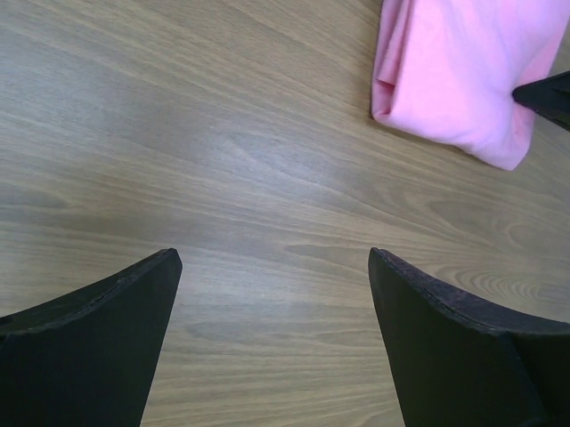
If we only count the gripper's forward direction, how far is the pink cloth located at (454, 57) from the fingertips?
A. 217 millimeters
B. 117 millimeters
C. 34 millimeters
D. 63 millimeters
A
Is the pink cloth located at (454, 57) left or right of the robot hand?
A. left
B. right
B
